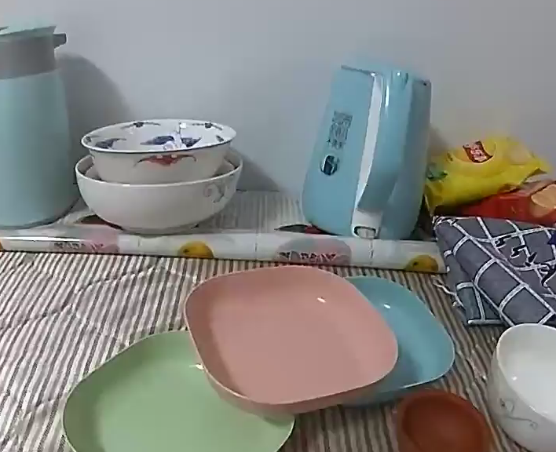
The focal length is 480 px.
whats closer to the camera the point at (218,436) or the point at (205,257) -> the point at (218,436)
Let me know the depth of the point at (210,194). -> 502 millimeters
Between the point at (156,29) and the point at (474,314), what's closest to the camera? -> the point at (474,314)
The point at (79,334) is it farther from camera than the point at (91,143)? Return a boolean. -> false
